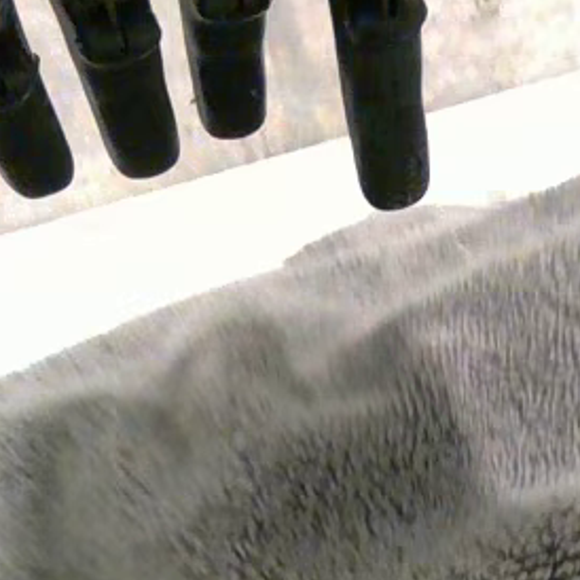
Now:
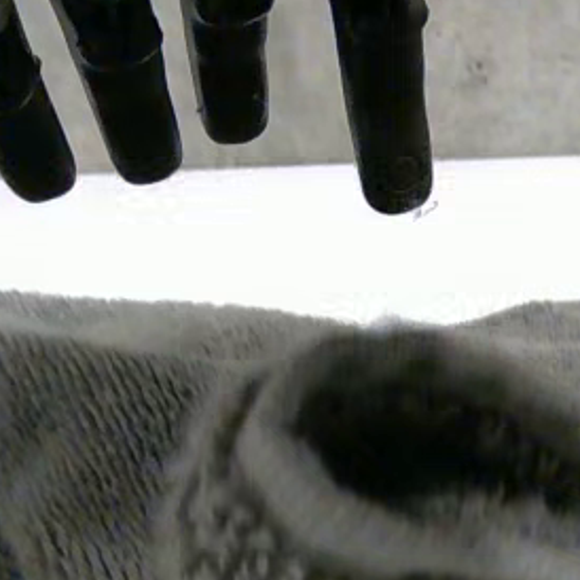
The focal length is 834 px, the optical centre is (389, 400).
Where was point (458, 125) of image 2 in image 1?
[477, 63]
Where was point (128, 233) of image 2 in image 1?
[184, 249]
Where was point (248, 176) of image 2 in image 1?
[283, 166]
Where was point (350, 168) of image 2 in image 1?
hidden
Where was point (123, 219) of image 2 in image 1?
[175, 236]
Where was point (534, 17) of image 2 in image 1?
out of view
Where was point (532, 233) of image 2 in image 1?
out of view
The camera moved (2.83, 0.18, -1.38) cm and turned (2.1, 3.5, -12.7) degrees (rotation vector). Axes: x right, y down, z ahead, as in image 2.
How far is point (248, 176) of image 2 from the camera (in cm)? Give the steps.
Match in image 1: (283, 166)
Lens distortion: small
Without the rotation = (283, 166) rotated by (-2.1, -3.5, 12.7) degrees = (283, 174)
Parallax in x = 283 - 248 = 35 px
Pixels from centre = 283 - 389 = -106 px
Depth = (focal length * move right - pixels from centre * move ahead) / parallax = (834 * 2.83 - (-106) * (-1.38)) / 35 = (2360.22 - 146.28) / 35 = 2213.94 / 35 = 63.3 cm
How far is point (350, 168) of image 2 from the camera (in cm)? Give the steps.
Match in image 1: hidden, so can't triangulate
Depth by eye ≈ 66.7 cm
